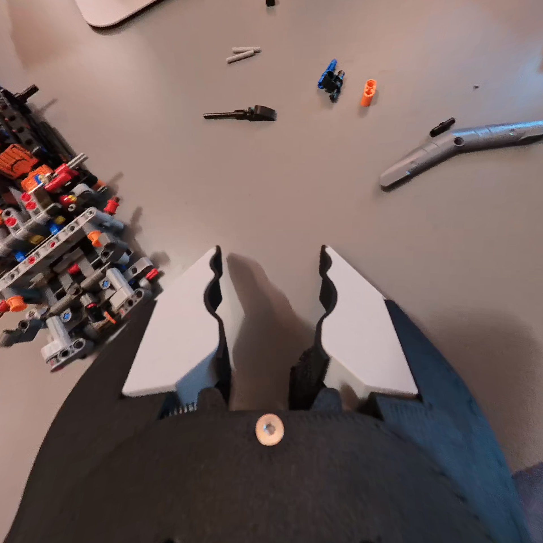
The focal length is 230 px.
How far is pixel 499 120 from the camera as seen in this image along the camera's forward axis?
15.6cm

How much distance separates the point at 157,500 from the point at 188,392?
0.085 feet

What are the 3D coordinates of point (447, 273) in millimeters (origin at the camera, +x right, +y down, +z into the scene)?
(108, 1, 140)

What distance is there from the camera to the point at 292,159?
6.69 inches

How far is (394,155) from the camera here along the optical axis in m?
0.161

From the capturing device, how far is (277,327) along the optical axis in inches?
5.75

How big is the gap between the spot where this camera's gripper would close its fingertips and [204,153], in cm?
9.9

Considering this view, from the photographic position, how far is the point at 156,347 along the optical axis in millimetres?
72

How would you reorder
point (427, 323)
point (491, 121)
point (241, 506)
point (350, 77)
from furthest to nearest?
point (350, 77), point (491, 121), point (427, 323), point (241, 506)

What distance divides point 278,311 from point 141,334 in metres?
0.087

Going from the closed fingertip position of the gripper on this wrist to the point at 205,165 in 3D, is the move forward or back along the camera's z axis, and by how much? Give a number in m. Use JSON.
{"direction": "forward", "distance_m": 0.027}

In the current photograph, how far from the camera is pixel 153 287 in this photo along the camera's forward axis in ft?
0.532

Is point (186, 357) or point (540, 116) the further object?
point (540, 116)

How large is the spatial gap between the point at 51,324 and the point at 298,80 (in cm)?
25.0

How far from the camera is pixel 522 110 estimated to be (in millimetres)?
155

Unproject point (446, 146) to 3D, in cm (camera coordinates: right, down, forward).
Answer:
(11.5, -8.2, 14.9)

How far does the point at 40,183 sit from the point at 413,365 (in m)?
0.241

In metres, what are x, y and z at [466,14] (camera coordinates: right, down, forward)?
(0.151, -0.199, 0.177)

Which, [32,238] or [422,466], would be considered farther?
[32,238]

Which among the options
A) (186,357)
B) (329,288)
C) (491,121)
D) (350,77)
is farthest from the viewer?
(350,77)

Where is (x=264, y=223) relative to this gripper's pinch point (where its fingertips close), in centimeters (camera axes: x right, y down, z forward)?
(-0.5, -1.8, 1.1)

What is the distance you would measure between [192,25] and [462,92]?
0.238 m

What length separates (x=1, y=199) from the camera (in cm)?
15.0

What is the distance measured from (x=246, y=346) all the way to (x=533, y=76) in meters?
0.272

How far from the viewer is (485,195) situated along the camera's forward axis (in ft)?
0.482

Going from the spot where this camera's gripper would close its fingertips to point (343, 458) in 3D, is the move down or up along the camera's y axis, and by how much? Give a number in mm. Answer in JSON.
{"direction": "down", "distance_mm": 52}

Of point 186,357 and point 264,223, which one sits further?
point 264,223
